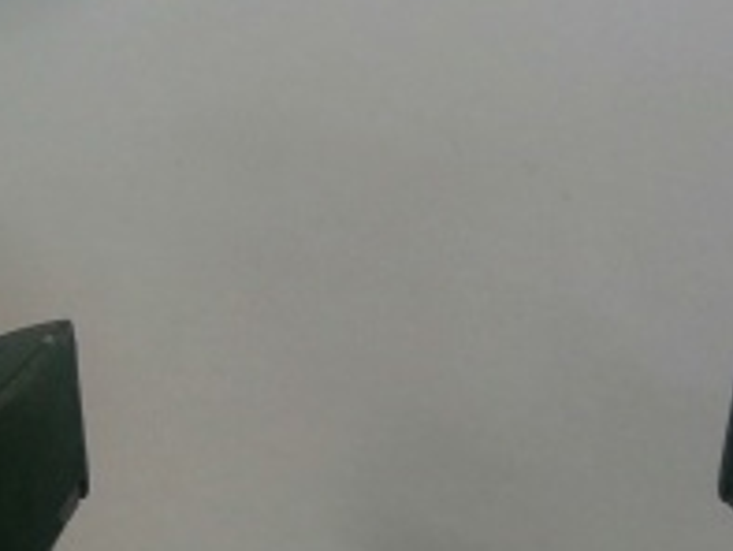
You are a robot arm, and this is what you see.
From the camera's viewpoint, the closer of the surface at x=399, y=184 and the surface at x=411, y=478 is the surface at x=411, y=478.
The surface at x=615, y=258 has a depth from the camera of 18.8 cm.
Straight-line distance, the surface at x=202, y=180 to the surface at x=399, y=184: 4.8 cm.
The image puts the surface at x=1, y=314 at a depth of 17.4 cm.
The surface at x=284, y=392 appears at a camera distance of 16.6 cm.
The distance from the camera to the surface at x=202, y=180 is 19.7 cm.
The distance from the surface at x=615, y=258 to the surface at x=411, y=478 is 7.2 cm.
